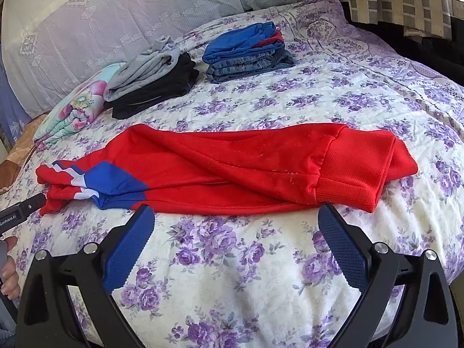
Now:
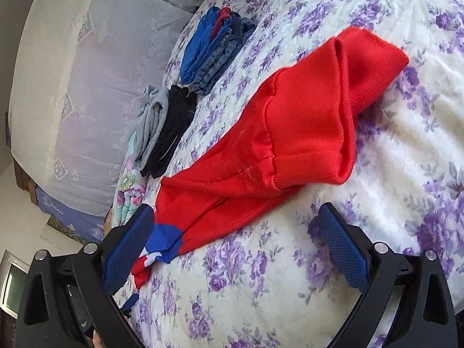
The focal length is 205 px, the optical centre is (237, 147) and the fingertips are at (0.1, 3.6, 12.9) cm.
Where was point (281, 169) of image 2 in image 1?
[327, 188]
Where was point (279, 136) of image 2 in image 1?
[335, 166]
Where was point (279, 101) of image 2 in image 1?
[343, 145]
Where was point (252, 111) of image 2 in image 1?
[304, 134]
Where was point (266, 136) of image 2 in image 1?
[320, 159]
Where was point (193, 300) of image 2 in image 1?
[141, 265]
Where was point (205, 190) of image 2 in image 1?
[210, 166]
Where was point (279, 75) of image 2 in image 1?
[344, 129]
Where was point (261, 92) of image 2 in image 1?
[323, 129]
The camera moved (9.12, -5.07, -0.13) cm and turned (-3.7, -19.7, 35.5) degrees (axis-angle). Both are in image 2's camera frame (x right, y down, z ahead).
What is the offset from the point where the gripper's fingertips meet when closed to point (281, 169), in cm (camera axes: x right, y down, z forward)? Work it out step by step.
Match in image 1: (327, 188)
Lens distortion: too large to triangulate
Estimated depth ≈ 11.7 cm
Right of the camera = (x - centre x) * depth / focal length = (281 - 237) * 11.7 / 205 = 2.5 cm
Down from the camera = (y - centre y) * depth / focal length = (169 - 147) * 11.7 / 205 = 1.3 cm
Offset = (right, down, depth) - fingertips = (2.5, 1.3, 11.7) - (0.1, 3.6, 12.9) = (2.4, -2.3, -1.2) cm
Would the fingertips close on that exact spot? no
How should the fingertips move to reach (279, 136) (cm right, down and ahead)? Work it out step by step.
Match in image 1: (335, 166)
Lens distortion: too large to triangulate
Estimated depth ≈ 12.2 cm
Right of the camera = (x - centre x) * depth / focal length = (279 - 237) * 12.2 / 205 = 2.5 cm
Down from the camera = (y - centre y) * depth / focal length = (136 - 147) * 12.2 / 205 = -0.7 cm
Offset = (right, down, depth) - fingertips = (2.5, -0.7, 12.2) - (0.1, 3.6, 12.9) = (2.4, -4.3, -0.7) cm
Would the fingertips close on that exact spot? no
